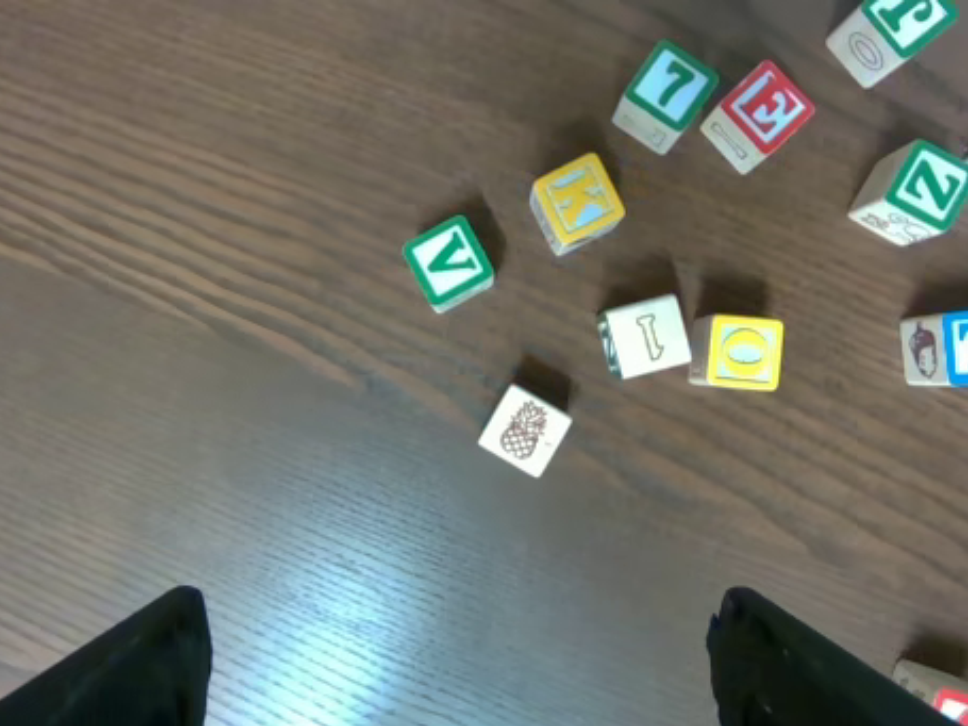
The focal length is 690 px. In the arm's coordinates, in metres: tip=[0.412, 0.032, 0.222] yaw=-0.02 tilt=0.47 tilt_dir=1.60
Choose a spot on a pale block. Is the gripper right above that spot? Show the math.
Pale block: pixel (526, 426)
Going straight down, the gripper lands at: (465, 463)
Error right in the image ≈ 0.027 m
Error up in the image ≈ 0.020 m
Image right, in the arm's axes = (cos(yaw), sin(yaw)) = (cos(-0.02), sin(-0.02)) = (1.000, -0.020)
Image up, in the arm's axes = (-sin(yaw), cos(yaw)) = (0.020, 1.000)
Move = error right · image right + error up · image up = 0.027 · (1.000, -0.020) + 0.020 · (0.020, 1.000) = (0.027, 0.019) m
Goal = tip + move = (0.412, 0.032) + (0.027, 0.019) = (0.439, 0.051) m
Length of the move = √(0.027² + 0.019²) = 0.033 m
Lined up (within 0.02 m)? 0.033 ≥ 0.02, so no
